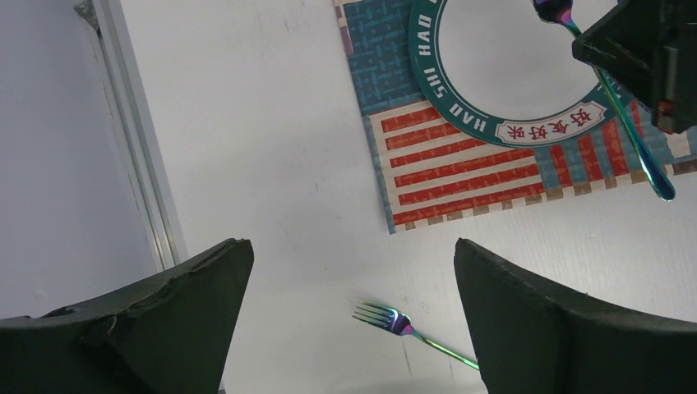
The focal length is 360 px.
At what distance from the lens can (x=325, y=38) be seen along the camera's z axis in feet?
1.117

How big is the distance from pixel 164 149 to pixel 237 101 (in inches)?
3.85

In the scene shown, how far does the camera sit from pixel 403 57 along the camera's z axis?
33.1cm

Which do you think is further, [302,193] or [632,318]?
[302,193]

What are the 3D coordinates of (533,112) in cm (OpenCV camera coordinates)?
(15.8, -7.6, 30.9)

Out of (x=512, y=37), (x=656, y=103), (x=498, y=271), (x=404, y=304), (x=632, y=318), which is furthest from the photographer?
(x=404, y=304)

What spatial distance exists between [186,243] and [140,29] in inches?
9.12

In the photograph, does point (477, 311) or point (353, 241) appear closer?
point (477, 311)

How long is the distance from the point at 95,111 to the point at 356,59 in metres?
0.315

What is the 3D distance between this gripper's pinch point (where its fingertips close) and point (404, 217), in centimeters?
18.5

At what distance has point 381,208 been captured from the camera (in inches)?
13.71

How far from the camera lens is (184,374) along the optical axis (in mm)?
93

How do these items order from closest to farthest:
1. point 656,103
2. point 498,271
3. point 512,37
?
point 498,271 < point 656,103 < point 512,37

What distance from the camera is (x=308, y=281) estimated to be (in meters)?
0.368

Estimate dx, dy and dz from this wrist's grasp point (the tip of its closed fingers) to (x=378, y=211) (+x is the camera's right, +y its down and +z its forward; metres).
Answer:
(0.027, -0.007, 0.200)

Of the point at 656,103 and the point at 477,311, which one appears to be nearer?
the point at 477,311

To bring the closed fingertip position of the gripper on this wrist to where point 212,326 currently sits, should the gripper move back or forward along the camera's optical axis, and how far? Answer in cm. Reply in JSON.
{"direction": "back", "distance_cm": 3.9}

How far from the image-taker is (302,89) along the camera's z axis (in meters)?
0.350

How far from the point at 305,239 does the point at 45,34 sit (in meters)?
0.348

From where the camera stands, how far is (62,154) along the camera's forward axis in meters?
0.362

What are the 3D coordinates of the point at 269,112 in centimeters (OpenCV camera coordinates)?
(-8.4, -8.8, 35.7)

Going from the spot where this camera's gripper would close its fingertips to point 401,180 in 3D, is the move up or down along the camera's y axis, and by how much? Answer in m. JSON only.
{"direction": "up", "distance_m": 0.037}

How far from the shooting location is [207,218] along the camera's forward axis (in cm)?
38.0

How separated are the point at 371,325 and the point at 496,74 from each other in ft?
0.874

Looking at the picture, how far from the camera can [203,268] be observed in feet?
0.342

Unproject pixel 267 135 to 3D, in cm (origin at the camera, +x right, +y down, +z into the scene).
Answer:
(-8.6, -6.6, 36.0)

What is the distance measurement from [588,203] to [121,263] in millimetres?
487
